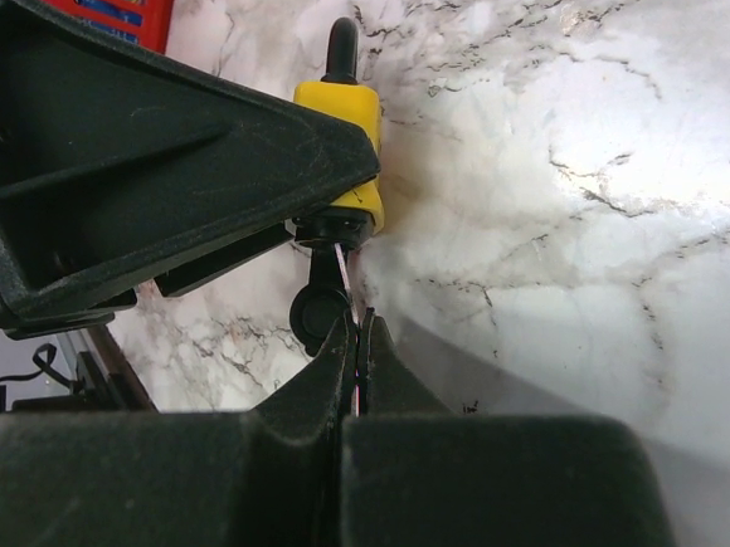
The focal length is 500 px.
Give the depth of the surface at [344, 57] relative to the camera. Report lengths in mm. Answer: I'd estimate 135 millimetres.
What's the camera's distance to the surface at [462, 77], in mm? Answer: Roughly 145 millimetres.
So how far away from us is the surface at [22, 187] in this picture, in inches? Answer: It's about 3.9 inches away.
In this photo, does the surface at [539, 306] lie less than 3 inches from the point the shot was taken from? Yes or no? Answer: no
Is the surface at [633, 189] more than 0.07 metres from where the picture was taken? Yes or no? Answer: yes
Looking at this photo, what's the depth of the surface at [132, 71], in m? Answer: Close to 0.113 metres.
